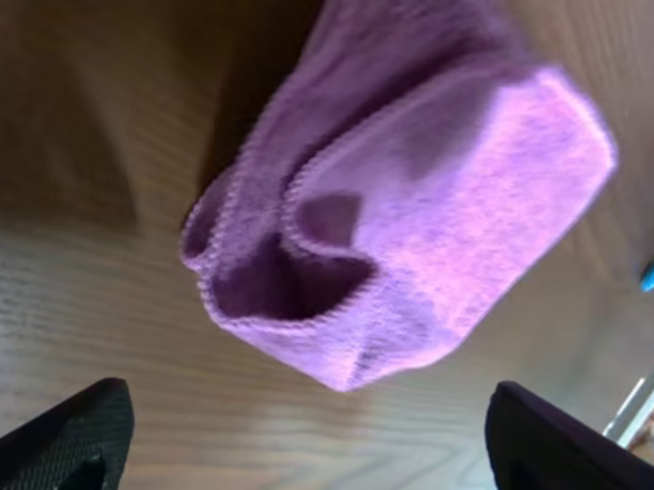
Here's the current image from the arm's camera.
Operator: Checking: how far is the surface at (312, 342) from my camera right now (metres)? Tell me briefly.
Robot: From the viewpoint of this photo, the surface at (312, 342) is 0.115 metres away.
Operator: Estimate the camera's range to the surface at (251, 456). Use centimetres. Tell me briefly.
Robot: The range from the camera to the surface at (251, 456) is 20.3 centimetres.
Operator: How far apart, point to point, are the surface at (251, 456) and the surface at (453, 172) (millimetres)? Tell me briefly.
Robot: Taking depth into account, the surface at (251, 456) and the surface at (453, 172) are 155 millimetres apart.
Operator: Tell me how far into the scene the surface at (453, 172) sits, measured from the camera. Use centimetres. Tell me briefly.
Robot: From the viewpoint of this photo, the surface at (453, 172) is 13.8 centimetres away.
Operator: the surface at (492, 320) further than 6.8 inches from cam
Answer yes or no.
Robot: yes
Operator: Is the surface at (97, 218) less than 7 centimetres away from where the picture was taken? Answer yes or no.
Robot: no
